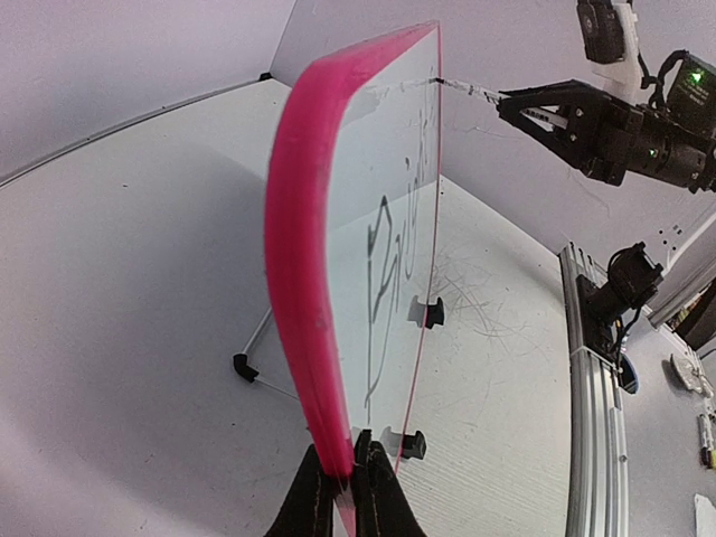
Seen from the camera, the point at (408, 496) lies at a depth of twenty-seven centimetres.
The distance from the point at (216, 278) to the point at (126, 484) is twenty centimetres.
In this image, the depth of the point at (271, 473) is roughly twenty-five centimetres.
